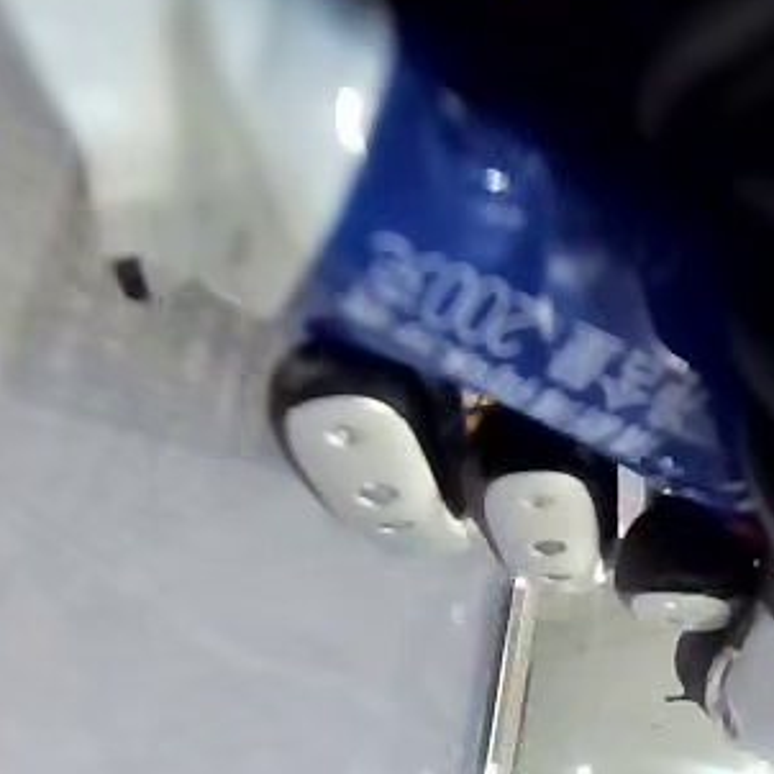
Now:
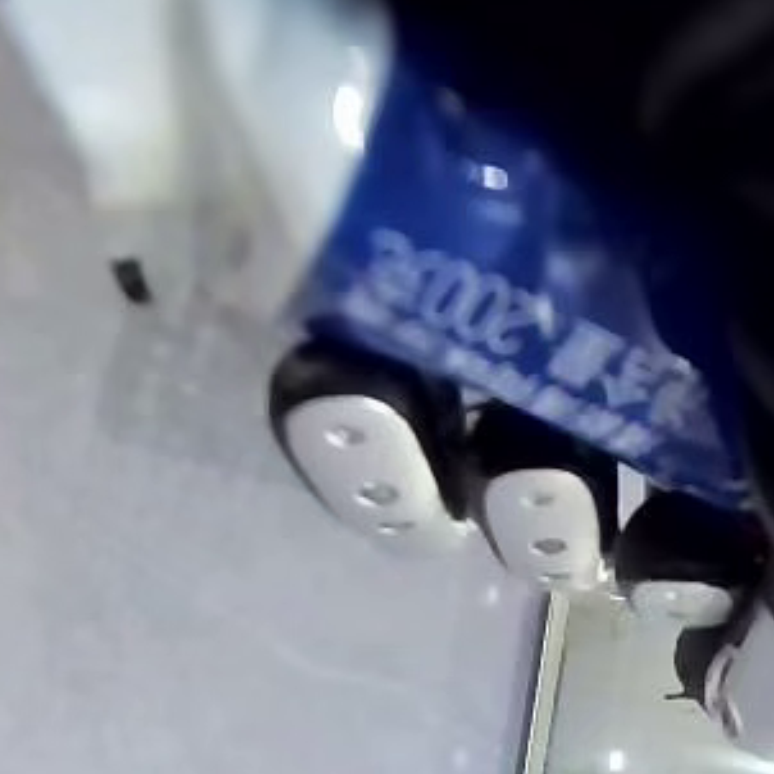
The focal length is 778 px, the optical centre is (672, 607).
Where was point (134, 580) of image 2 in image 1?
[51, 562]
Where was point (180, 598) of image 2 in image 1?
[105, 583]
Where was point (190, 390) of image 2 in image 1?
[119, 351]
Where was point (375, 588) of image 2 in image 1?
[328, 575]
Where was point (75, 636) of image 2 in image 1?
out of view
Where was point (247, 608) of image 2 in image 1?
[182, 595]
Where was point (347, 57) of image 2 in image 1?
on the gripper
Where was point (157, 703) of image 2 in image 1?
[77, 700]
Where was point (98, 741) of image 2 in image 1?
[7, 743]
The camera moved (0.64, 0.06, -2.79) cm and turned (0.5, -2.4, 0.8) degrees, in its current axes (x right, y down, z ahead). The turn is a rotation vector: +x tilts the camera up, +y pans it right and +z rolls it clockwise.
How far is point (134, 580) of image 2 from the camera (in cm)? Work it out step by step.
Same point in image 1: (51, 562)
Lens distortion: small
Without the rotation = (51, 562) rotated by (-0.5, 2.4, -0.8) degrees = (102, 578)
Parallax in x = 102 - 134 = -32 px
Pixels from centre = 102 - 672 = -570 px
Depth = (focal length * move right - pixels from centre * move ahead) / parallax = (778 * 0.64 - (-570) * (-2.79)) / (-32) = (497.92 - 1590.3) / (-32) = -1092.38 / (-32) = 34.1 cm
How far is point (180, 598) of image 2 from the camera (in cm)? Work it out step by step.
Same point in image 1: (105, 583)
Lens distortion: small
Without the rotation = (105, 583) rotated by (-0.5, 2.4, -0.8) degrees = (153, 598)
Parallax in x = 153 - 180 = -27 px
Pixels from centre = 153 - 672 = -519 px
Depth = (focal length * move right - pixels from centre * move ahead) / parallax = (778 * 0.64 - (-519) * (-2.79)) / (-27) = (497.92 - 1448.01) / (-27) = -950.09 / (-27) = 35.2 cm
